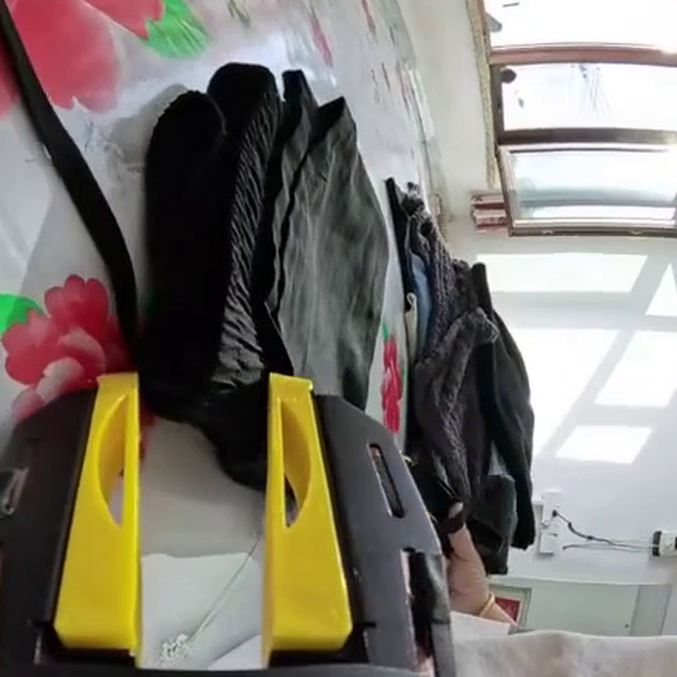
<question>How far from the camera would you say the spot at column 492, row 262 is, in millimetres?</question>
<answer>2811 millimetres</answer>
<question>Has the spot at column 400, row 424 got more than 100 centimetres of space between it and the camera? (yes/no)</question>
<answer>No</answer>
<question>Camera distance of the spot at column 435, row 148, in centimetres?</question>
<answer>245.9 centimetres</answer>
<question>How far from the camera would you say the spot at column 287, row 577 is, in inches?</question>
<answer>2.6 inches</answer>
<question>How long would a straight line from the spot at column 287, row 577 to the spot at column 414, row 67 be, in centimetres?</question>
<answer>230.2 centimetres</answer>
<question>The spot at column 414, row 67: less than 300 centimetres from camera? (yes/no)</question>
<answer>Yes</answer>
